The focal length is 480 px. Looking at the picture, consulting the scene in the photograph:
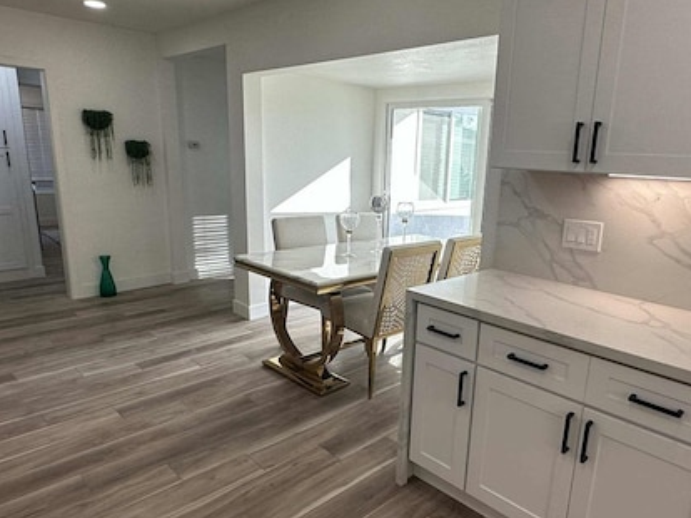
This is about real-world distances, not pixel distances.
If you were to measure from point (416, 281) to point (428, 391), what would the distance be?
108cm

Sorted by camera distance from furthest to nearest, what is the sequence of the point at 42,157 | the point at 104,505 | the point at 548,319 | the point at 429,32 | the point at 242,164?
the point at 42,157
the point at 242,164
the point at 429,32
the point at 104,505
the point at 548,319

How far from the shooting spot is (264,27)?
3755mm

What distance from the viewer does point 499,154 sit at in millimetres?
1894

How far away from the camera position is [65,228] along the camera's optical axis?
4909 millimetres

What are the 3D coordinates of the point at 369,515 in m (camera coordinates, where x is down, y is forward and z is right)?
(1.06, 1.94, 0.11)

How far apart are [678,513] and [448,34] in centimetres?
232

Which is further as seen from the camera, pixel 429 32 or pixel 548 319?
pixel 429 32

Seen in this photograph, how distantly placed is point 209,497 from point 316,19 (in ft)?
9.59

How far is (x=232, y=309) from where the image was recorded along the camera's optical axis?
183 inches

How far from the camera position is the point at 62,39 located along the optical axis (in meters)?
4.63

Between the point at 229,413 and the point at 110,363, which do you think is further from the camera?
the point at 110,363

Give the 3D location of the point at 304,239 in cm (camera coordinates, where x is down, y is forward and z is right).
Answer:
(-14, 377, -29)

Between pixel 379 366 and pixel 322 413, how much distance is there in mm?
756

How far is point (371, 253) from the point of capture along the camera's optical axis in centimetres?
335

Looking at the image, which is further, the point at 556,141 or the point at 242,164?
the point at 242,164

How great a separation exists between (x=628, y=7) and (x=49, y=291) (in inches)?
220

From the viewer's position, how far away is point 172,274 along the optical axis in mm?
5650

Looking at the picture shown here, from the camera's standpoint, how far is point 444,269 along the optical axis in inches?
117

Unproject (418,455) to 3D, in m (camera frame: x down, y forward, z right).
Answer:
(0.86, 2.03, 0.32)

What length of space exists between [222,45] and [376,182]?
2.11m

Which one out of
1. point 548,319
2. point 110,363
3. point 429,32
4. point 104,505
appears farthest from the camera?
point 110,363

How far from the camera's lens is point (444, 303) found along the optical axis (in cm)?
178
